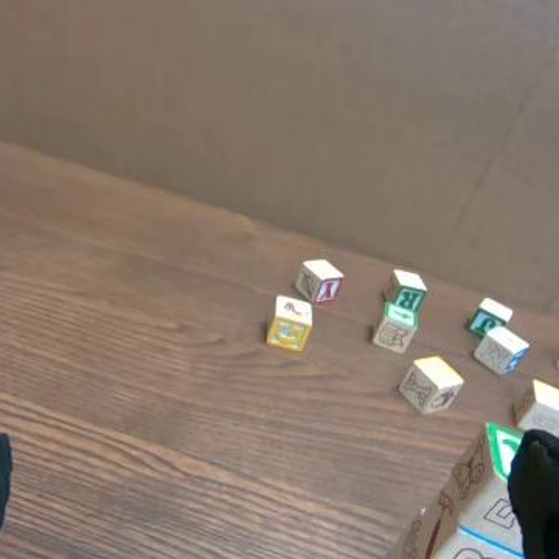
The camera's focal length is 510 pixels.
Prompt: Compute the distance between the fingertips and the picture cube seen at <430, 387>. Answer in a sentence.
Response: The straight-line distance between the gripper tips and the picture cube seen at <430, 387> is 0.324 m.

